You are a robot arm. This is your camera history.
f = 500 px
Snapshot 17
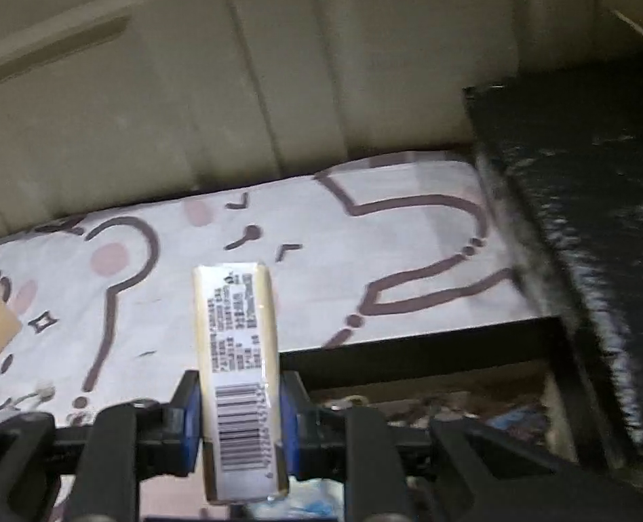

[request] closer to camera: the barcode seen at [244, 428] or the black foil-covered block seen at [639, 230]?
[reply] The barcode.
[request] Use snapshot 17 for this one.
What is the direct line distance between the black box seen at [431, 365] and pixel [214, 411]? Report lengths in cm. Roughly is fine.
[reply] 22 centimetres.
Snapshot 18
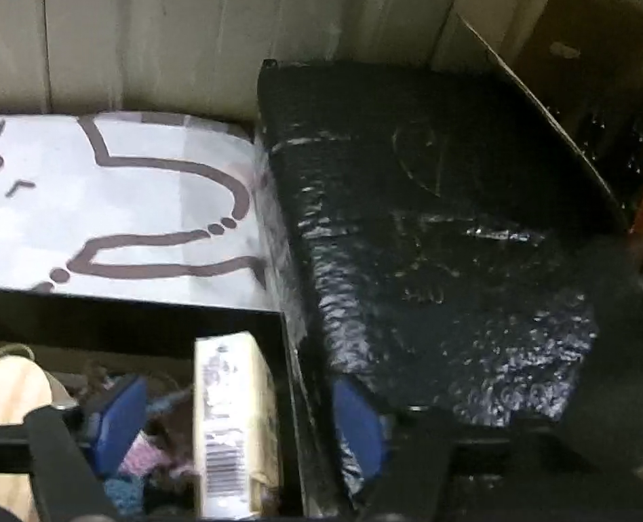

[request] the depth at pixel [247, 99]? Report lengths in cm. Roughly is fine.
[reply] 44 centimetres.
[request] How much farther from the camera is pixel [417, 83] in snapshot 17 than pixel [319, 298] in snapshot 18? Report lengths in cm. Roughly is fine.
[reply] 20 centimetres.
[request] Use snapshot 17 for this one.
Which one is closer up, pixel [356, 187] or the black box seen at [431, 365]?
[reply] The black box seen at [431, 365].
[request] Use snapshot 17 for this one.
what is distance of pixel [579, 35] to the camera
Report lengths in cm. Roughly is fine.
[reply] 42 centimetres.
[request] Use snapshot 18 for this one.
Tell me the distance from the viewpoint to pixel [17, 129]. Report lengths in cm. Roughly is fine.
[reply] 37 centimetres.
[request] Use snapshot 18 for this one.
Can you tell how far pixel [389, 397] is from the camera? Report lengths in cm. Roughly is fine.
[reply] 22 centimetres.
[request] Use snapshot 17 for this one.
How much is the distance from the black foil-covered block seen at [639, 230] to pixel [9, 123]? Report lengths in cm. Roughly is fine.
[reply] 56 centimetres.
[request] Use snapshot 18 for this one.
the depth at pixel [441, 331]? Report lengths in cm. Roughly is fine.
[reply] 24 centimetres.
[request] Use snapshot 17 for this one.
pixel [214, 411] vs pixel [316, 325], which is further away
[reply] Pixel [316, 325].
